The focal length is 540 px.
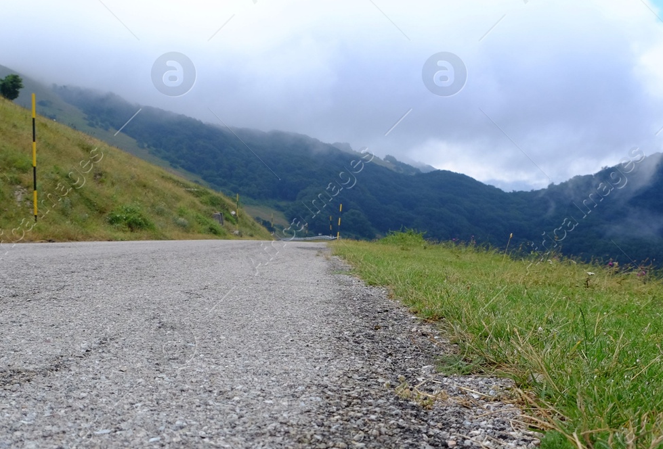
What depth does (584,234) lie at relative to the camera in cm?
4253

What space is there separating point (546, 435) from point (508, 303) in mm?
3349

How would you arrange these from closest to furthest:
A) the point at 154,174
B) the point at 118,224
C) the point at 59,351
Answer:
the point at 59,351 → the point at 118,224 → the point at 154,174

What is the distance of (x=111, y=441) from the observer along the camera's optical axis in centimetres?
203

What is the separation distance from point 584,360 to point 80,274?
231 inches

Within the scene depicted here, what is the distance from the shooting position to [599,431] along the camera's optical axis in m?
2.09

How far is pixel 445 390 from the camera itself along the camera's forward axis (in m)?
3.00

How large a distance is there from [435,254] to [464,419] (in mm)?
13922

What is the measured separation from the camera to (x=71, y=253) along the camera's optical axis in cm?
1004

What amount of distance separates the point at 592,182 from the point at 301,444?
69331 mm

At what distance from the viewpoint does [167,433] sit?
2158 mm

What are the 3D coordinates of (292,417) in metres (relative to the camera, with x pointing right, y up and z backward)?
(-0.18, -0.86, -2.46)

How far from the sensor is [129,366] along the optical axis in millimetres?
3033

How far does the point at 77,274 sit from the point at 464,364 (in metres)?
5.27

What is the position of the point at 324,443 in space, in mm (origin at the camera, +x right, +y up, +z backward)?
(-33, -878, -2203)

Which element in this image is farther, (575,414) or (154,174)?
(154,174)

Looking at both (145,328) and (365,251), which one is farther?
(365,251)

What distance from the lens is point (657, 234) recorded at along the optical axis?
6173cm

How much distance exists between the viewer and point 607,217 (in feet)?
211

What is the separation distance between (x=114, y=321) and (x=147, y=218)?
23010 millimetres

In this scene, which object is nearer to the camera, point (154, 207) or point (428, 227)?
point (154, 207)

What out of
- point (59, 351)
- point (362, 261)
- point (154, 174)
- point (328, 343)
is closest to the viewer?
point (59, 351)

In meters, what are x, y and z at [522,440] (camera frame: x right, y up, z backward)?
(0.79, -0.90, -2.34)
